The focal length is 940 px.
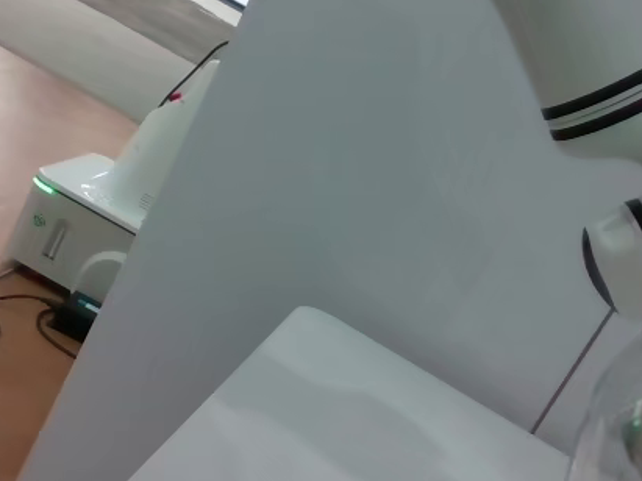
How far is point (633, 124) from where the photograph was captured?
17.53 inches

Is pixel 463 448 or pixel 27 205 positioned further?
pixel 27 205

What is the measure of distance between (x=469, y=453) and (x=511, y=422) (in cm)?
12.1

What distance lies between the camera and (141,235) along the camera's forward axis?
34.00 inches

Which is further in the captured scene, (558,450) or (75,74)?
(75,74)

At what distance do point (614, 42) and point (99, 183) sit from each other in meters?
1.95

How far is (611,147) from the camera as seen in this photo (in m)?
0.46

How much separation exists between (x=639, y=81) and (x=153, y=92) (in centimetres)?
417.8

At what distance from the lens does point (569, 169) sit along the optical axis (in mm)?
755

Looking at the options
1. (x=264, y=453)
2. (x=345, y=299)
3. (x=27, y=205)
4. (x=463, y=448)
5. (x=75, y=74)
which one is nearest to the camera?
(x=264, y=453)

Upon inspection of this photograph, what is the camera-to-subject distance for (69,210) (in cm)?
213.2

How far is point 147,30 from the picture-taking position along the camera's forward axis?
530.9cm

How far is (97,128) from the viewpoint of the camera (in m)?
3.52

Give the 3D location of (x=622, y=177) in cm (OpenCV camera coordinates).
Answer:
(23.8, -5.0, 74.7)

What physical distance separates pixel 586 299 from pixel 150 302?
0.39 metres

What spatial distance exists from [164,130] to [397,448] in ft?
5.49

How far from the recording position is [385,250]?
0.81 meters

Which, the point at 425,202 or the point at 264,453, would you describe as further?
the point at 425,202

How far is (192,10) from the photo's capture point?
521.3 cm

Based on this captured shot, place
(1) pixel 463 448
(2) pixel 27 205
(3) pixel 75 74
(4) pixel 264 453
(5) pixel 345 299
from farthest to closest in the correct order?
(3) pixel 75 74 → (2) pixel 27 205 → (5) pixel 345 299 → (1) pixel 463 448 → (4) pixel 264 453

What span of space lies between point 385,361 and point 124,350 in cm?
26.3

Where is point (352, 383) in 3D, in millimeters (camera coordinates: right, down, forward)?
(23, 106, 704)

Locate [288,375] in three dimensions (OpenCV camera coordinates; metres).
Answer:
(-0.023, 0.094, 0.660)
